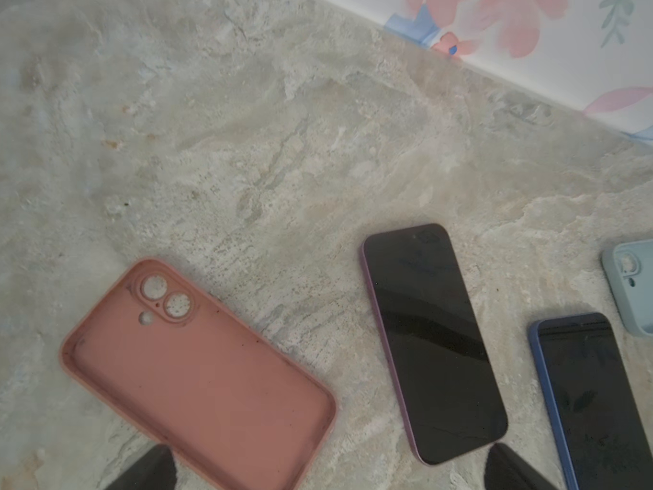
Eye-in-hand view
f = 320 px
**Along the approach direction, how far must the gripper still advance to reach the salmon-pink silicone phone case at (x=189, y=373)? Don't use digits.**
nine centimetres

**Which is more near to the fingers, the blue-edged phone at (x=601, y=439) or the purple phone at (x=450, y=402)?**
the purple phone

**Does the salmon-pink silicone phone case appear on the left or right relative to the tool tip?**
left

